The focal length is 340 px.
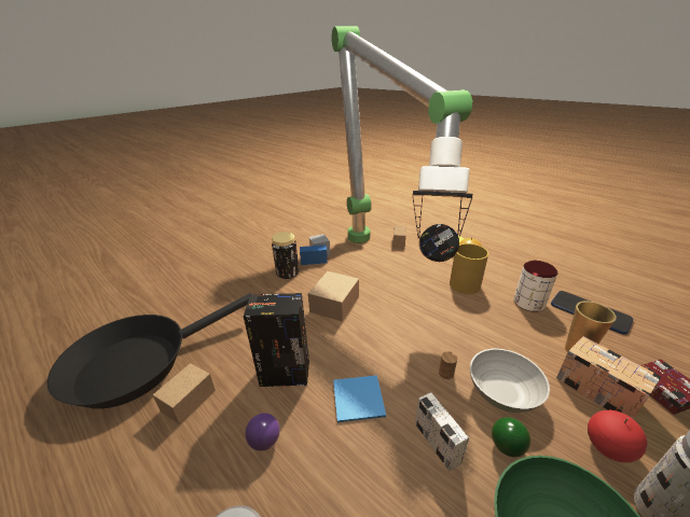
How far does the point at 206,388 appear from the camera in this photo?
2.113 ft

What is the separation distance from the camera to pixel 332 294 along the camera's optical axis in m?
0.823

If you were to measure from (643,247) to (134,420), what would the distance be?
4.817ft

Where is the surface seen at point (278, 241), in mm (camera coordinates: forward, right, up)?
(926, -180, 45)

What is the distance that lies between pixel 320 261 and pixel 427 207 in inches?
23.43

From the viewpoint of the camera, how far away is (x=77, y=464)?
552 millimetres

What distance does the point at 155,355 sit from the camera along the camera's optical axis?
2.438ft

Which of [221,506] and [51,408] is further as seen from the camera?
[51,408]

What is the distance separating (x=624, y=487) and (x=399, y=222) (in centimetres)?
94.8

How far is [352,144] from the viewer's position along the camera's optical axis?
104.4 centimetres

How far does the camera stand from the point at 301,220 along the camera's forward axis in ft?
4.377

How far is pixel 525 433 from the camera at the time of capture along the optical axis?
52.8cm

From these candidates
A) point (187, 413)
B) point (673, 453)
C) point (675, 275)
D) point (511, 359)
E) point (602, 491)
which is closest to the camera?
point (673, 453)

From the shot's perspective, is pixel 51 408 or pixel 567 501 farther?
pixel 51 408

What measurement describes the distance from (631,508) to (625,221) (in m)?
1.165

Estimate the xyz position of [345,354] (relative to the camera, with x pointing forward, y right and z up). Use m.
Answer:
(0.739, 0.001, -0.209)

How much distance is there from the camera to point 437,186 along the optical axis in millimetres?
694

